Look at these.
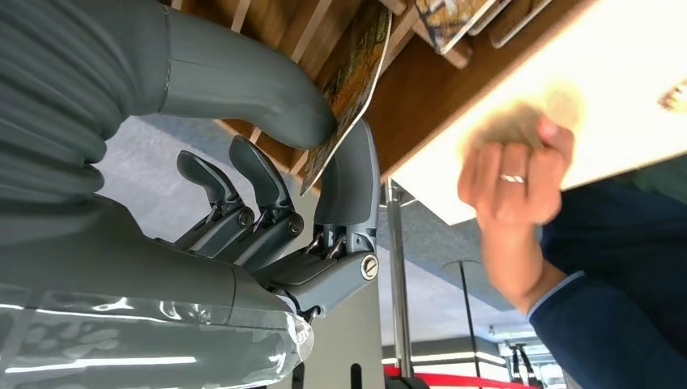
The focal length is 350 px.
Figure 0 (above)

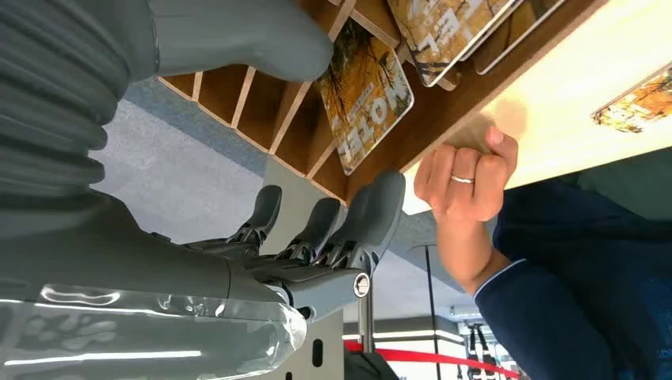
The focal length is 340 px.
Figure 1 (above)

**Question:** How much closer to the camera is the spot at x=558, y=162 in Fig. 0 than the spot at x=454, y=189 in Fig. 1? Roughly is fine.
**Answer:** 5 centimeters

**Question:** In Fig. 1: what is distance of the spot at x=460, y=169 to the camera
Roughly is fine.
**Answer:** 34 centimeters

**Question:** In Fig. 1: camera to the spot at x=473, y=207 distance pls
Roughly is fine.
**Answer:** 34 centimeters

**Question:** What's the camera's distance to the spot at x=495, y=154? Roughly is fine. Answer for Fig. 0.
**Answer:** 32 centimeters

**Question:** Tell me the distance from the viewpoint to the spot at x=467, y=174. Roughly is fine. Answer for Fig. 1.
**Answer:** 33 centimeters

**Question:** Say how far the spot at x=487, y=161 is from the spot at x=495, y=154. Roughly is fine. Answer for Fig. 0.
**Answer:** 1 centimeter

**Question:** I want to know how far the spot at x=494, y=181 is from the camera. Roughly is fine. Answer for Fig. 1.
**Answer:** 32 centimeters

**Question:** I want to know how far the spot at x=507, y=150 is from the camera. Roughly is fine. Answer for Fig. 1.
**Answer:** 32 centimeters

